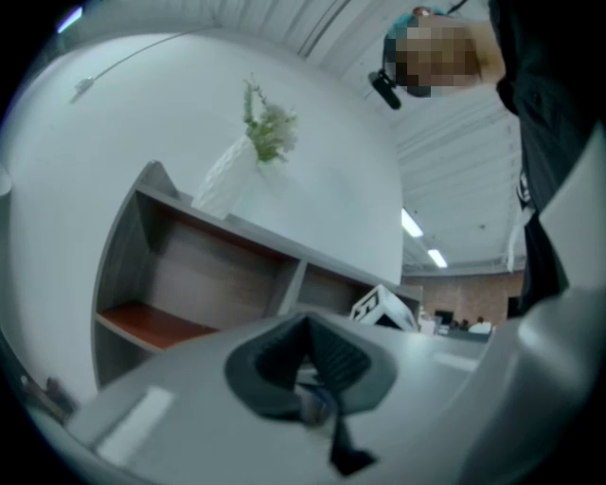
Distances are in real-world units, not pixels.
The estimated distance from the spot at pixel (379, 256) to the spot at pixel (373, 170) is 0.453 metres.
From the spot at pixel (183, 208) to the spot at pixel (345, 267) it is 0.439 metres.
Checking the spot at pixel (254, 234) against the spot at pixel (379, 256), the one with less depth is the spot at pixel (254, 234).
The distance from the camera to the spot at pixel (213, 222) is 0.187 metres.
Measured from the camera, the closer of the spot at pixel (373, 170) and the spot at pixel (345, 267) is the spot at pixel (345, 267).
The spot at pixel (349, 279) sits 0.333 metres from the camera.
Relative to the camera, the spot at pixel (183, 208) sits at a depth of 0.168 metres.
